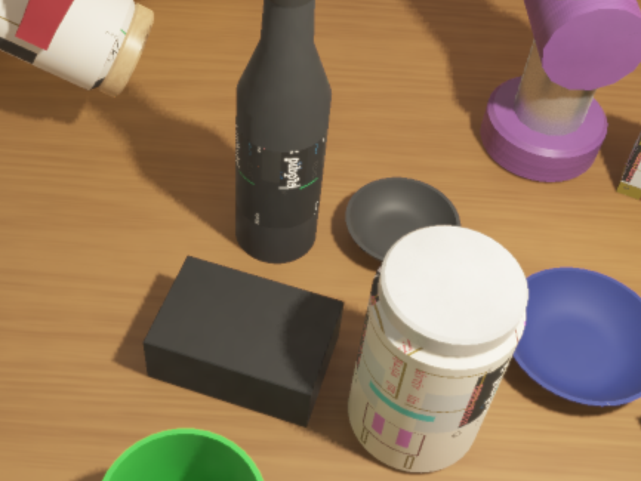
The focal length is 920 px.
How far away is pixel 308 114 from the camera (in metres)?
0.55

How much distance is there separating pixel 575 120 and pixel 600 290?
140 mm

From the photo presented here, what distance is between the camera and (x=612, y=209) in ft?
2.35

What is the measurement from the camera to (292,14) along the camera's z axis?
20.00 inches

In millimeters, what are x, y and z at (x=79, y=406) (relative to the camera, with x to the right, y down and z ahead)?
(-153, 105, 578)

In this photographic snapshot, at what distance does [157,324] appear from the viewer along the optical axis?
0.57 metres

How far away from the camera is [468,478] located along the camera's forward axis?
0.57 meters

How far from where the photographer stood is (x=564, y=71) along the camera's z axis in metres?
0.65

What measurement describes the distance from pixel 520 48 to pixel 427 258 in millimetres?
412

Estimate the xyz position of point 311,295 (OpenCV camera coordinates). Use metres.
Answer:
(-0.006, 0.035, 0.593)

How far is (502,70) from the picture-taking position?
81.2cm

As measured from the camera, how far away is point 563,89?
67.8 centimetres

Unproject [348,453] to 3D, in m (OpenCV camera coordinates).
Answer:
(0.017, 0.132, 0.572)

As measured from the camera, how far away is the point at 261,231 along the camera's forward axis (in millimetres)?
635
